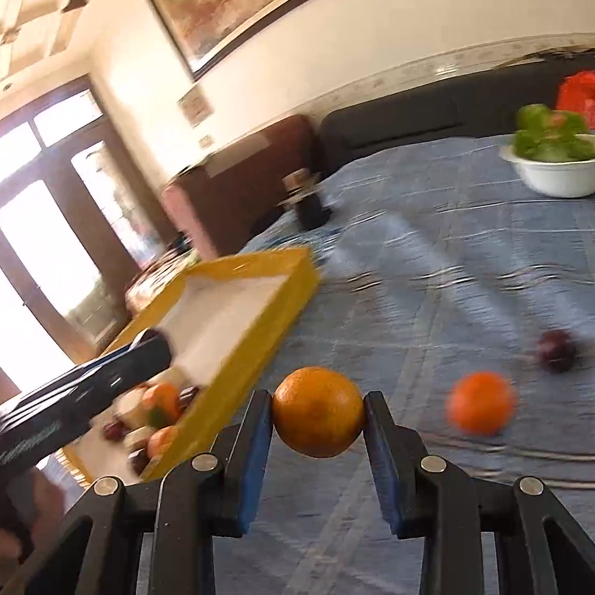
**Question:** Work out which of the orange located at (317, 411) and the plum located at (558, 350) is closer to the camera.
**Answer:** The orange is the nearer one.

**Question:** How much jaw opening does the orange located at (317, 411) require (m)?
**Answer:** Maybe 0.032 m.

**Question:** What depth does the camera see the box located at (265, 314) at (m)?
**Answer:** About 0.304 m.

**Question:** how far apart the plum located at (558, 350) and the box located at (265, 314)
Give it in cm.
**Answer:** Just about 24.0 cm.

